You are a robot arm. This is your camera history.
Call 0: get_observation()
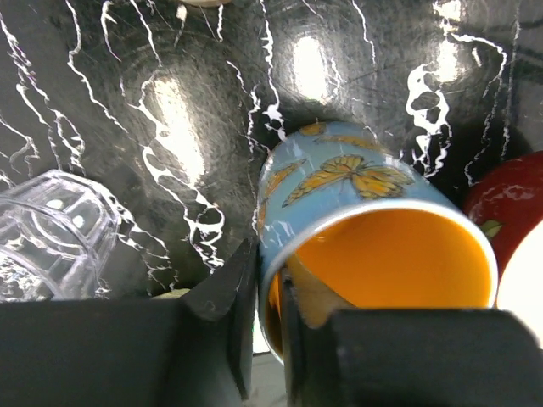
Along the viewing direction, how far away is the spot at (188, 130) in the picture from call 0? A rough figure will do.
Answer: 20 cm
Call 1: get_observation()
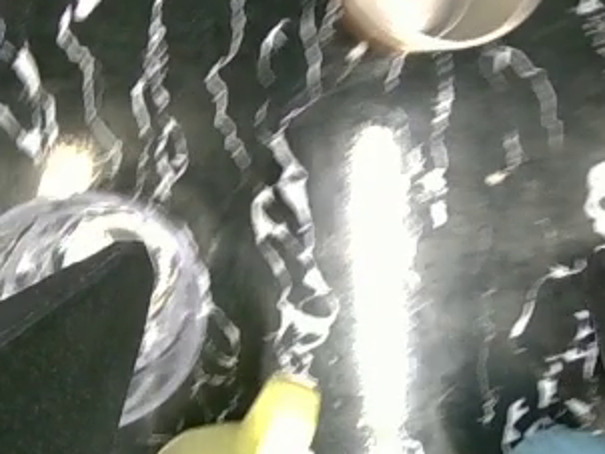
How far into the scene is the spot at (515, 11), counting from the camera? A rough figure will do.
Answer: 28 cm
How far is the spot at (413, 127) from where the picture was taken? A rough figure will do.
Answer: 37 cm
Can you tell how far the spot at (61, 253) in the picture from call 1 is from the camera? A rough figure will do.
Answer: 35 cm
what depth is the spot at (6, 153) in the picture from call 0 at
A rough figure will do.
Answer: 20 cm
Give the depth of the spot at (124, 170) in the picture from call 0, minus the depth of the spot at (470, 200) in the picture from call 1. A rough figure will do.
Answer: -17 cm
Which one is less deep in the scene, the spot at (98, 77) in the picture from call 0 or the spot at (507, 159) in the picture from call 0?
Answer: the spot at (98, 77) in the picture from call 0
